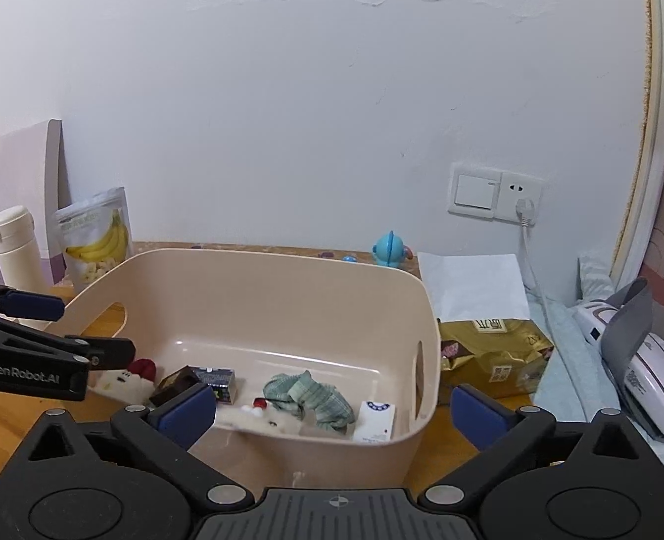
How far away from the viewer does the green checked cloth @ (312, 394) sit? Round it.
Estimated at 26 centimetres.
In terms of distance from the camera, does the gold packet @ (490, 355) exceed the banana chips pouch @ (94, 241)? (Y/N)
N.
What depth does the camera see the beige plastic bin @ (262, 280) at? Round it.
It's about 36 centimetres away.
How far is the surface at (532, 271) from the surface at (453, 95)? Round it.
~36 centimetres
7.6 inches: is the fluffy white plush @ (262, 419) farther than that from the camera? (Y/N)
Y.
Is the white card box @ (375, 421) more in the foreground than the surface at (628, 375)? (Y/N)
Y.
